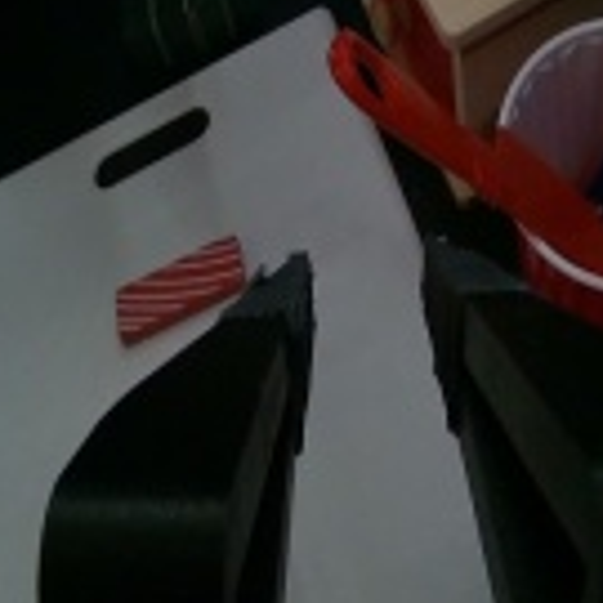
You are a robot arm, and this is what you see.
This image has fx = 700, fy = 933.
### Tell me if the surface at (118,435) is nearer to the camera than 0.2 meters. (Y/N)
Y

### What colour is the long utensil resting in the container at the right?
The long utensil is red.

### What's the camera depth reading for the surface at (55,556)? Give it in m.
about 0.074 meters

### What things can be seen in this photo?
In view are a striped strip that looks like bacon, a cutting board with a slot handle, a utensil in a round container, a light brown object that looks like wood or cardboard, and the dark gripper jaws.

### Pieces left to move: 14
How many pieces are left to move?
There are 14 pieces left to move.

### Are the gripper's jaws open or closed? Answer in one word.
Open

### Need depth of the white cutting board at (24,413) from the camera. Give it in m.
about 0.399 meters

